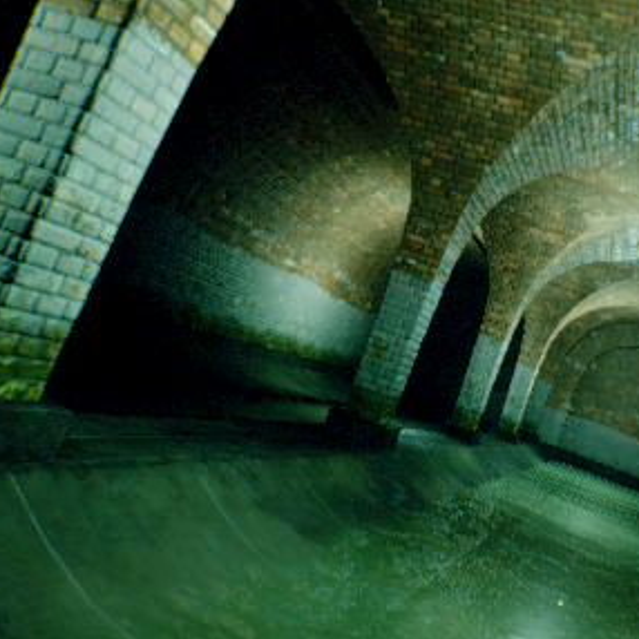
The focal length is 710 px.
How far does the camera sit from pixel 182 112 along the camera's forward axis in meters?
10.6

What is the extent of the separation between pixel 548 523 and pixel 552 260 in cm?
438

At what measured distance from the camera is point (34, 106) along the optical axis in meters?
3.15

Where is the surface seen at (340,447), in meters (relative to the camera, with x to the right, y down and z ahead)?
(0.26, 1.15, 6.71)

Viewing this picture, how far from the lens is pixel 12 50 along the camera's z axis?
8.35 meters

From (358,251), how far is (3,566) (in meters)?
15.0

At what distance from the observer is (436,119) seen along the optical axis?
736cm

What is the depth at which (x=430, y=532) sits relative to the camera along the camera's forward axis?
608 cm

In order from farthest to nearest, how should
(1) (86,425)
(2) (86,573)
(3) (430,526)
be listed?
(3) (430,526), (1) (86,425), (2) (86,573)

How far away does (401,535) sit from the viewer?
562 cm

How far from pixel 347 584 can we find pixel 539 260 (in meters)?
8.68

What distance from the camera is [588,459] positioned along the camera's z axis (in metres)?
20.4

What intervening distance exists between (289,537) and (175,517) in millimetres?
902

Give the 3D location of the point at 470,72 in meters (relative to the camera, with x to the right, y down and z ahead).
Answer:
(1.54, -2.50, 6.88)

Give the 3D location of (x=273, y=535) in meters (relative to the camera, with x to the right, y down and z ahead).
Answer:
(-0.21, 1.21, 4.33)

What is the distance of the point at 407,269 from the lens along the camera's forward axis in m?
7.67

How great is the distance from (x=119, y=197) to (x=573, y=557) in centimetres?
667

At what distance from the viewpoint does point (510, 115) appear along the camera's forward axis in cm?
689

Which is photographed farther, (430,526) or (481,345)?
(481,345)

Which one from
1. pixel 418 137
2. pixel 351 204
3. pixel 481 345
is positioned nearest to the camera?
pixel 418 137

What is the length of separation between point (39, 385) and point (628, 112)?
628 centimetres

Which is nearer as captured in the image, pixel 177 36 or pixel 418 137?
pixel 177 36

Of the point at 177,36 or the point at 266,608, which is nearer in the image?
the point at 177,36
